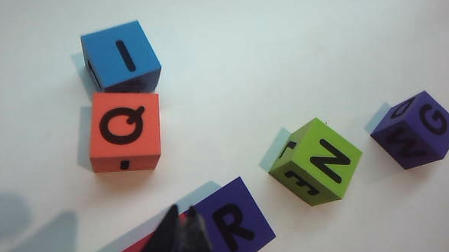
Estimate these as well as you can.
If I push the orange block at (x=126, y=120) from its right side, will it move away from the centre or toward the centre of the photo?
away from the centre
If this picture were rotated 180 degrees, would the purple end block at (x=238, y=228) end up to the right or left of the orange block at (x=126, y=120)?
left
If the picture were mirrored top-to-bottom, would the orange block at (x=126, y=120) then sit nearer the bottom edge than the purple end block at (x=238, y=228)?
yes
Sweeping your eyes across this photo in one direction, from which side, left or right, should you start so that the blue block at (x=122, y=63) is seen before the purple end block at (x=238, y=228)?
left
